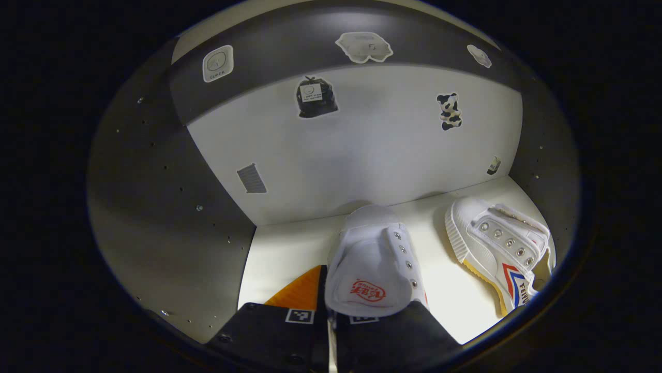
the spot at (255, 186) distance to camera:
0.187 metres.
sensor-to-spot at (250, 155) distance:
0.156 metres.
the spot at (354, 129) distance from the spot at (205, 182):
0.177 metres.
the spot at (354, 129) distance to camera:
0.143 metres.
